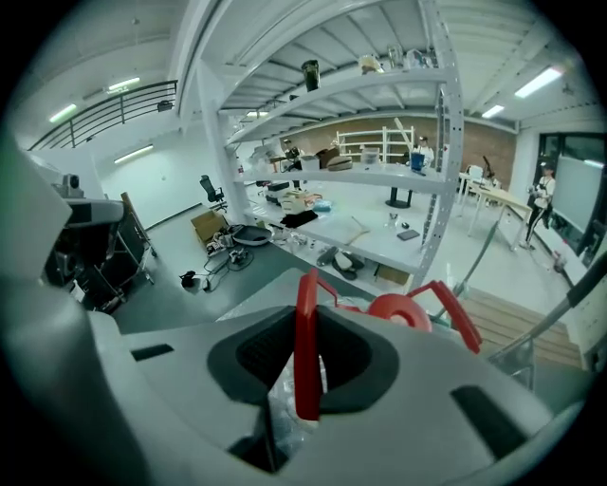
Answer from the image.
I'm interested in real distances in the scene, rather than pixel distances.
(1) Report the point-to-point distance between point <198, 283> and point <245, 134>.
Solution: 1.45 meters
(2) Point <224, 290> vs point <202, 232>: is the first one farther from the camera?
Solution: no
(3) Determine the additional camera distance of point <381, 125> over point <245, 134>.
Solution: 2.87 meters
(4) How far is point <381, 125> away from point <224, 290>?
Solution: 6.24 meters
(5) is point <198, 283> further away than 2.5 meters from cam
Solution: no
